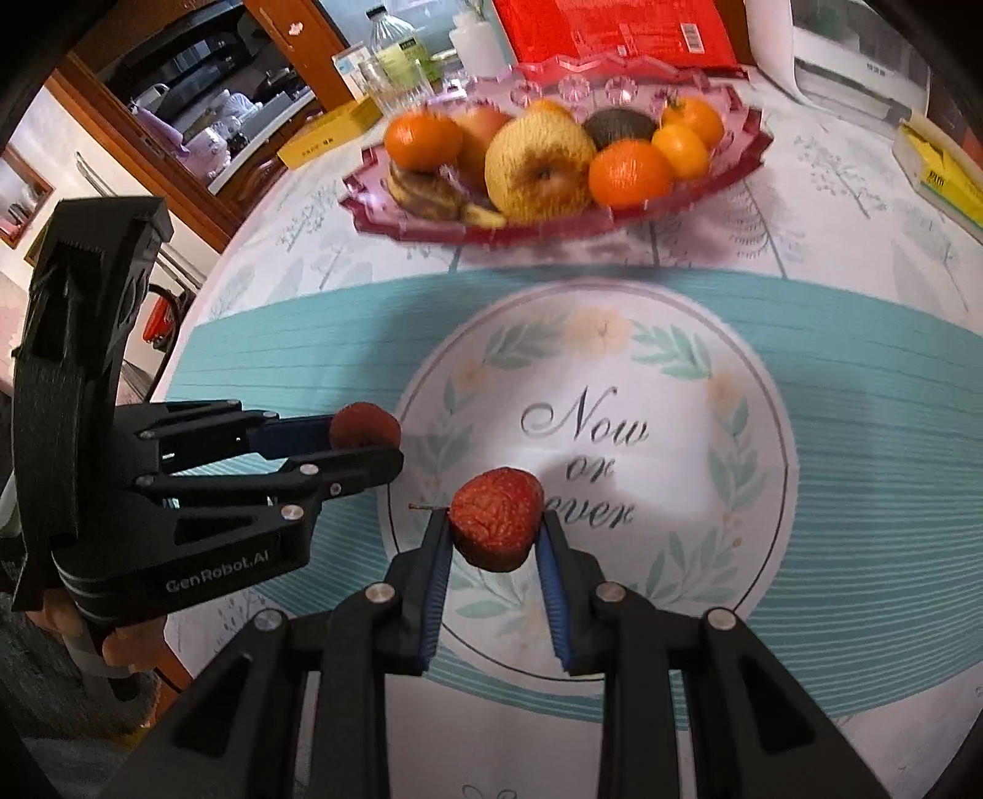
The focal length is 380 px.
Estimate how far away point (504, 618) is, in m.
0.146
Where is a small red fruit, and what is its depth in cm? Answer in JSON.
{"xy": [496, 509], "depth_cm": 10.4}
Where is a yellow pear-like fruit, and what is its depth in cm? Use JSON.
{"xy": [537, 162], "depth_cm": 15.8}
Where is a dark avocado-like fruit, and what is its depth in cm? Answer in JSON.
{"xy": [609, 126], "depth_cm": 16.4}
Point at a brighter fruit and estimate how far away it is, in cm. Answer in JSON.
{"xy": [421, 139], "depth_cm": 16.0}
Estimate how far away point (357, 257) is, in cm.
27.5
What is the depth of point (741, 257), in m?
0.168
